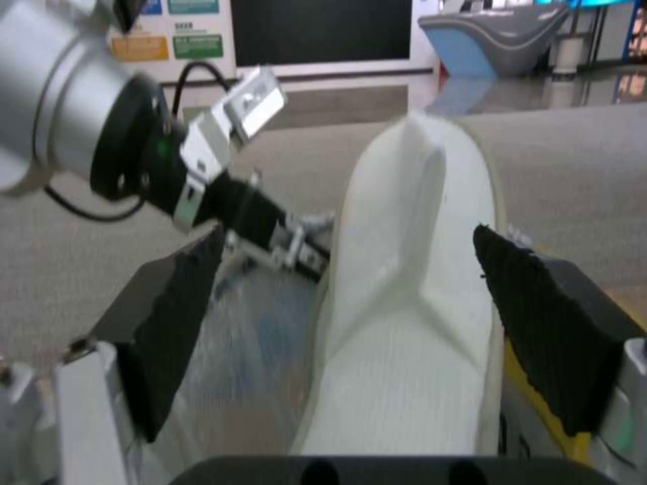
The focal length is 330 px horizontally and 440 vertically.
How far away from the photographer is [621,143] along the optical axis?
6.249 feet

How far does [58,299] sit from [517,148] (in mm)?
2200

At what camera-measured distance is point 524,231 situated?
1.08 meters

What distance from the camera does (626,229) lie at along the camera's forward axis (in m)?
1.05

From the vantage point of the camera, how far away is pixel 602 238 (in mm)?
1016

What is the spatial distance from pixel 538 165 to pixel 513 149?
26.4 centimetres

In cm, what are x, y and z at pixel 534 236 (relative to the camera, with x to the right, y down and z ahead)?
(68.3, -1.3, 105.1)

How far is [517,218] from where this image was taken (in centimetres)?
117.0

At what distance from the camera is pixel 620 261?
90.4cm

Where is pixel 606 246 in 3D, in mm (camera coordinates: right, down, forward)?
(846, 11, 969)

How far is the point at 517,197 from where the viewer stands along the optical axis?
4.323ft

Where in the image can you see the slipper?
(412,270)

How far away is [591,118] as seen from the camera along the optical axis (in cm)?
257.6
